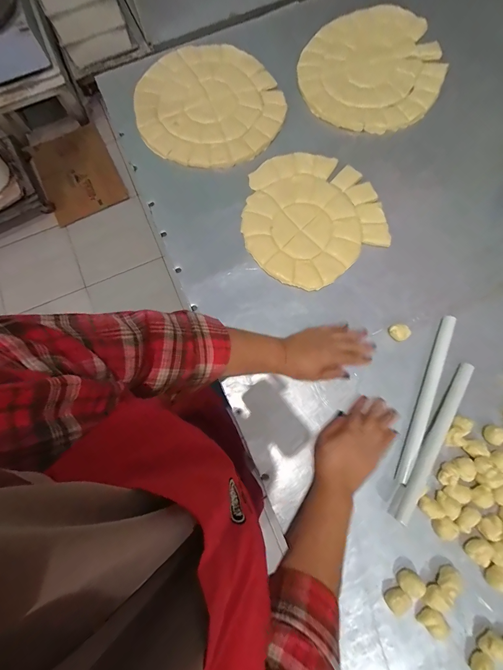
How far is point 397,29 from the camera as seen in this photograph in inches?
27.33

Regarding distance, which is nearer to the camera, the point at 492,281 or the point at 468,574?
the point at 468,574

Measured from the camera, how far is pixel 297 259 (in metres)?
0.56

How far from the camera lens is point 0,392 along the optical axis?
17.3 centimetres

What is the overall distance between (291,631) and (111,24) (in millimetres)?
2593

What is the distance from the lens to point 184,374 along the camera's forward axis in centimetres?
37.7

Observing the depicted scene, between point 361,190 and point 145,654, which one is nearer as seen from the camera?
point 145,654

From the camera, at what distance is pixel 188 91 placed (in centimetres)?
67.0

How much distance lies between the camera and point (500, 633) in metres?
0.42

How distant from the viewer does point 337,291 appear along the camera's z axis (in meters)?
0.56

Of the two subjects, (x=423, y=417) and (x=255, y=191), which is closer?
(x=423, y=417)

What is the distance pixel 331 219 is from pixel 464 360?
34.1 cm

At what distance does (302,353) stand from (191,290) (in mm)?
238

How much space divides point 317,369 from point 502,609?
1.353 ft

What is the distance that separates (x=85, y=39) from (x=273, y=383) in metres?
2.31

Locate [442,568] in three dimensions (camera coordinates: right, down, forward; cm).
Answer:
(27.2, 33.4, 43.8)

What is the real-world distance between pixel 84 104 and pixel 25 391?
2.66 meters

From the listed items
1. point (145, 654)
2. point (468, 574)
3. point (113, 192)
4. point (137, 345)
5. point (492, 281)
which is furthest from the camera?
point (113, 192)

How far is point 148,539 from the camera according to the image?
170 mm

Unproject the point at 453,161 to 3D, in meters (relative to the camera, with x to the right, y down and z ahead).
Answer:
(0.398, -0.343, 0.604)

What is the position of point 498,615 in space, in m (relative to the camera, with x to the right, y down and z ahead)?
(0.343, 0.390, 0.426)

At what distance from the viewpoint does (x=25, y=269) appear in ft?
5.56

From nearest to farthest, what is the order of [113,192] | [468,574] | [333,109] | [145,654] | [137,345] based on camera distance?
[145,654] < [137,345] < [468,574] < [333,109] < [113,192]
